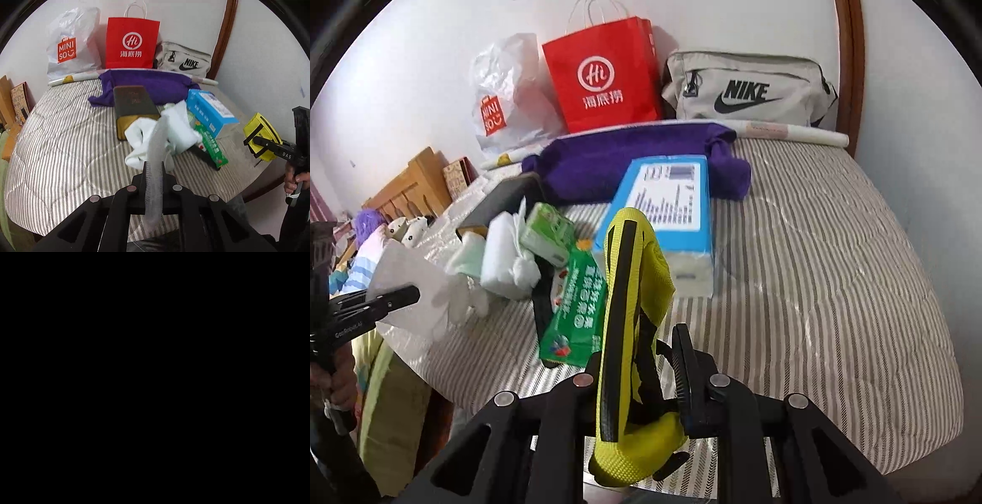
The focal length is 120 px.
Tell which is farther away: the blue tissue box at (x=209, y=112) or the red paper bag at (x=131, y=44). the red paper bag
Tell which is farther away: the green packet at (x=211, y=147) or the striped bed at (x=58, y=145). the green packet
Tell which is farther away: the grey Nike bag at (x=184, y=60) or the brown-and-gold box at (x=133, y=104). the grey Nike bag
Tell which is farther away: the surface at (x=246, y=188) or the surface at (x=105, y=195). the surface at (x=246, y=188)
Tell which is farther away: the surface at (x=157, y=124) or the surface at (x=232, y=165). the surface at (x=232, y=165)
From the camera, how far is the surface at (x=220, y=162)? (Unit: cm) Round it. 23 centimeters
